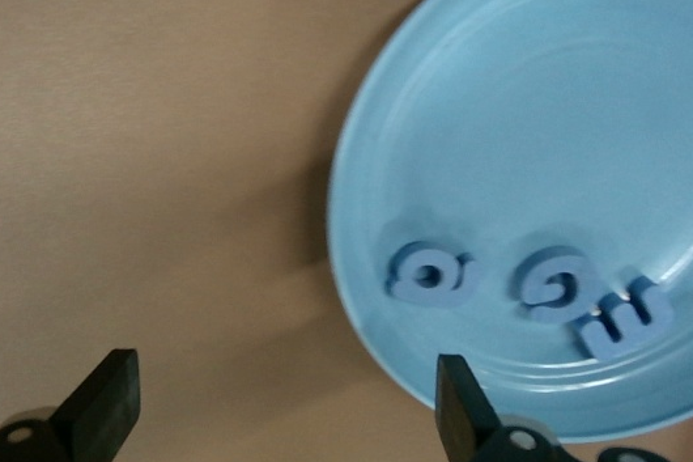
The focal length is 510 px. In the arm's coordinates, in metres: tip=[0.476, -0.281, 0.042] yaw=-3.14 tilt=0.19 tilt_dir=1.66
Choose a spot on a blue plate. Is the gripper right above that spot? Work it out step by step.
Blue plate: at (544, 107)
Spot straight below the gripper: (293, 302)
Error right in the picture ≈ 0.095 m
Error up in the picture ≈ 0.080 m
Picture right, in the arm's axes = (cos(yaw), sin(yaw)) = (cos(-3.14), sin(-3.14)) = (-1.000, -0.002)
Picture up, in the arm's axes = (-sin(yaw), cos(yaw)) = (0.002, -1.000)
Move = error right * picture right + error up * picture up = 0.095 * (-1.000, -0.002) + 0.080 * (0.002, -1.000) = (-0.095, -0.080) m
New position = tip + move = (0.476, -0.281) + (-0.095, -0.080) = (0.381, -0.361) m
Length of the move = sqrt((-0.095)^2 + (-0.080)^2) = 0.124 m
Lined up (within 0.02 m)? 0.124 >= 0.02, so no
